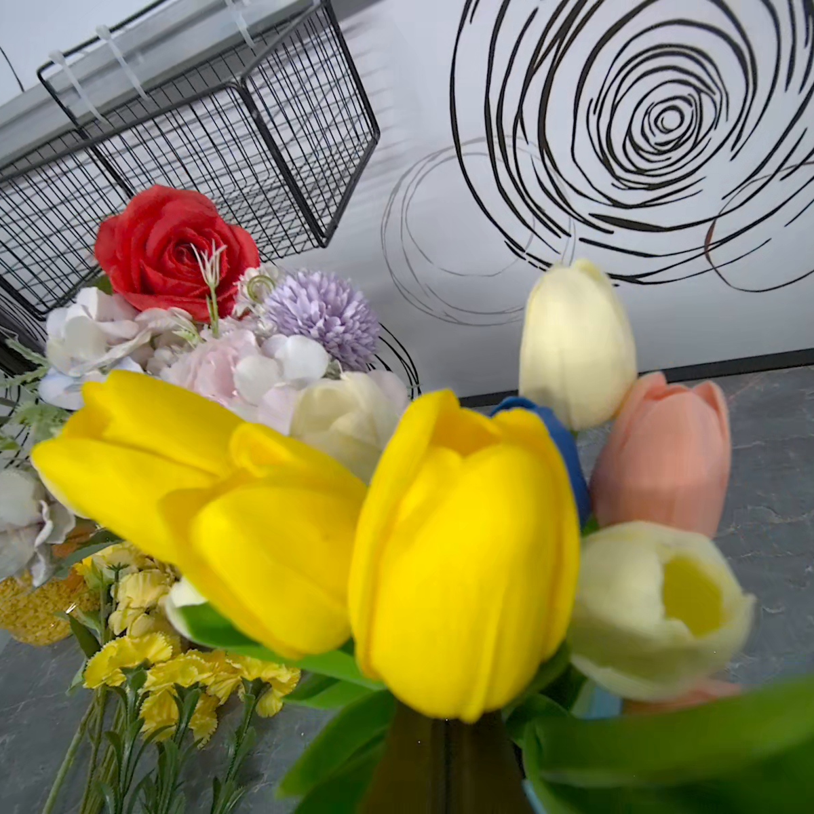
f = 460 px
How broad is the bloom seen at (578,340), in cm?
3.0cm
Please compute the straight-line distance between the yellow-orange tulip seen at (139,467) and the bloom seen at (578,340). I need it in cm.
10.1cm
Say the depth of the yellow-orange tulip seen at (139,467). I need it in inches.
3.1in
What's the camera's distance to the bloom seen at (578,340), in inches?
4.7in
